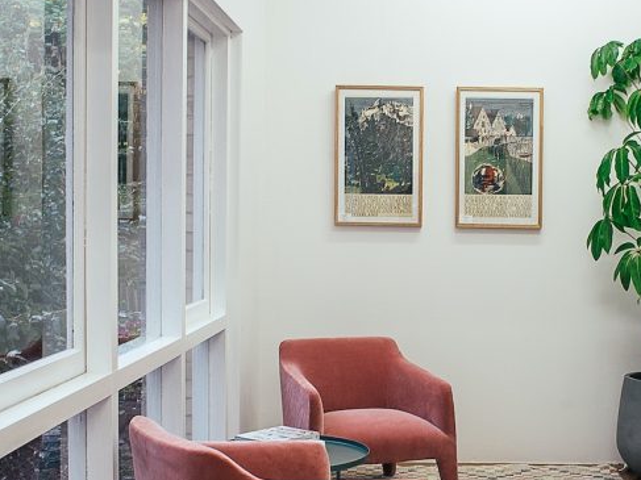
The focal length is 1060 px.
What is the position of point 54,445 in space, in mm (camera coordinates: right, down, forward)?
(-709, 553, 2926)

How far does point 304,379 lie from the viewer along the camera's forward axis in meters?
4.82

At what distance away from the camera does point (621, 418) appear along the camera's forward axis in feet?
17.5

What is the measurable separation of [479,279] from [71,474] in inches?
123

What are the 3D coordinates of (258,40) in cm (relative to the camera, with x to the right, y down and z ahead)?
(-31, -104, 563)

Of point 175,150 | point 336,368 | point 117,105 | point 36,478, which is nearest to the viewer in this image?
point 36,478

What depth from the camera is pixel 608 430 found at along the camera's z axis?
567 cm

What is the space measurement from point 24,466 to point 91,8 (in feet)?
4.34

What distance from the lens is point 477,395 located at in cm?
576

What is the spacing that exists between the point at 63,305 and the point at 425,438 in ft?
6.92

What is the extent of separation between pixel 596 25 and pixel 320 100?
1554 mm

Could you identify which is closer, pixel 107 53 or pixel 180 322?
pixel 107 53

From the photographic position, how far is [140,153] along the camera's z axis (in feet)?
12.7

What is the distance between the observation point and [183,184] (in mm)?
4091

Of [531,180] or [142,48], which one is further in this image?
[531,180]

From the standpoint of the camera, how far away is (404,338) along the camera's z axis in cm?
579

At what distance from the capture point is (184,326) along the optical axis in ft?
13.5

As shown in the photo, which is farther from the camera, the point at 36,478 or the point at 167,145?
the point at 167,145

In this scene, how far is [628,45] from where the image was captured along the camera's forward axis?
18.4 feet

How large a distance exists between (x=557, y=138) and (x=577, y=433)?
1.62 meters

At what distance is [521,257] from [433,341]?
67 cm

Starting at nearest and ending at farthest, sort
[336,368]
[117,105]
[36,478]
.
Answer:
[36,478], [117,105], [336,368]

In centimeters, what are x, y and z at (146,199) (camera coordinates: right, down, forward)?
(-63, -15, 399)
